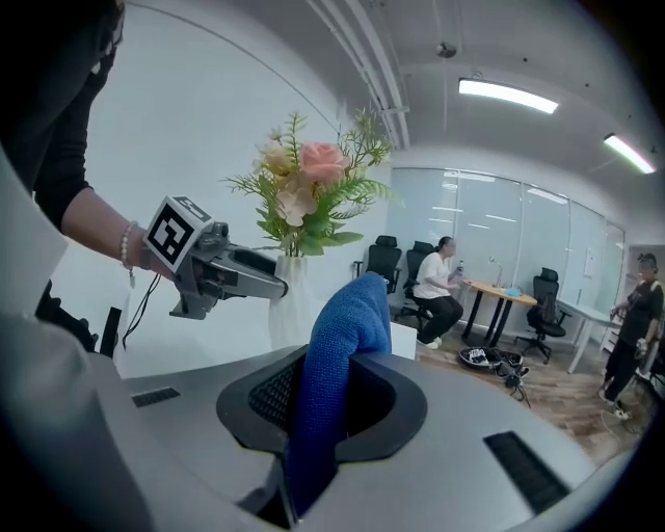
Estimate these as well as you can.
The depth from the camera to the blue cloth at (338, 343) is three inches.
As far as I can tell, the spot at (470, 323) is sixty-seven inches from the camera.
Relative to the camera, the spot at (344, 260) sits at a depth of eighty-two inches.
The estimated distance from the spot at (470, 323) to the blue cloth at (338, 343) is one hundred five inches.
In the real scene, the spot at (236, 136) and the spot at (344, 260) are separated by sixty-eight inches, point to point.
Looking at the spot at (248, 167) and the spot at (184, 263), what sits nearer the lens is the spot at (184, 263).
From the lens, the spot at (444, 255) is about sixty-nine inches away.
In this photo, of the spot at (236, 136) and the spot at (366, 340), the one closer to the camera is the spot at (366, 340).
